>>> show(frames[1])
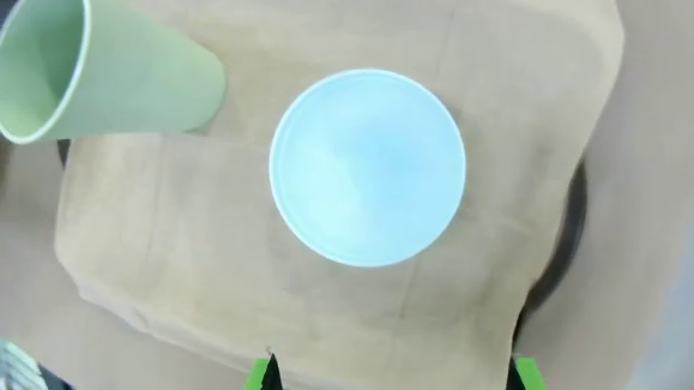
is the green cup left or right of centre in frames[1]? left
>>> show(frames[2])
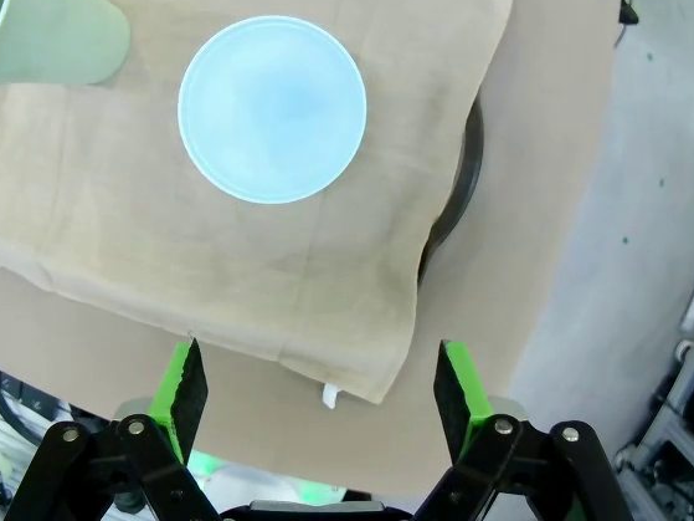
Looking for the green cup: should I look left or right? left
